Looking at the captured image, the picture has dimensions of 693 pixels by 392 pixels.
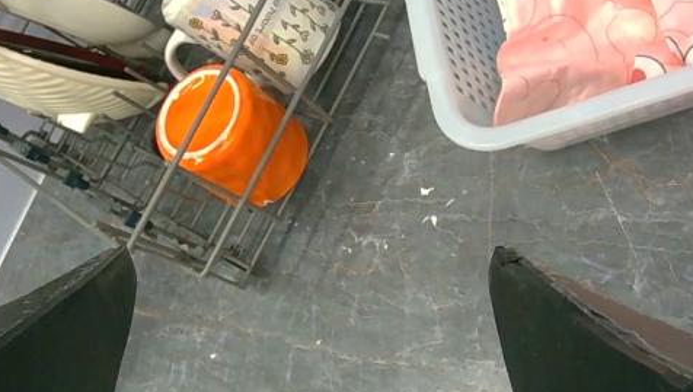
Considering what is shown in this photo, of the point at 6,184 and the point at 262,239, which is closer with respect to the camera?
the point at 262,239

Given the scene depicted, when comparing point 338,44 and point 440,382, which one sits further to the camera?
point 338,44

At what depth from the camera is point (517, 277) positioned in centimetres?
13.0

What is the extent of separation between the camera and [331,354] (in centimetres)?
47.6

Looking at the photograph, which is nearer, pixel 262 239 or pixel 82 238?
pixel 262 239

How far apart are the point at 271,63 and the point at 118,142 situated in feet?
0.954

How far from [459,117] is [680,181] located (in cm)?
14.8

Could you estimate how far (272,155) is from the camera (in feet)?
1.523

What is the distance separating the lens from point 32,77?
0.516m

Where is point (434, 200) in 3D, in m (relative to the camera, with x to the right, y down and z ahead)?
(0.066, 0.003, 0.477)

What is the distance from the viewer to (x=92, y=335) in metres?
0.118

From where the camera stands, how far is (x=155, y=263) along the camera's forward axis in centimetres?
60.7

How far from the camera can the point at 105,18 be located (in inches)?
20.61

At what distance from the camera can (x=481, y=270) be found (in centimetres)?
44.1

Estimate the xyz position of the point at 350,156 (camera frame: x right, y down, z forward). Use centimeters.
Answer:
(0.3, -3.3, 53.1)

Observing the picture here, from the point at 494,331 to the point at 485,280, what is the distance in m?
0.035

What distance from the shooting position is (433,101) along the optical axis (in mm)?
380

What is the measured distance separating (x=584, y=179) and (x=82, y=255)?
20.11 inches

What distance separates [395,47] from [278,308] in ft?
0.796

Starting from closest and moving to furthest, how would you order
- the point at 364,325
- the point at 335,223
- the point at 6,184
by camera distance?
the point at 364,325
the point at 335,223
the point at 6,184

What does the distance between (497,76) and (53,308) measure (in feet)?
1.272

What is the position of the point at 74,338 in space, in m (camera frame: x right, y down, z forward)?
(-0.049, 0.026, 0.111)

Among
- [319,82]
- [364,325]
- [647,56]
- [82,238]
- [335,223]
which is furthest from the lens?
[82,238]
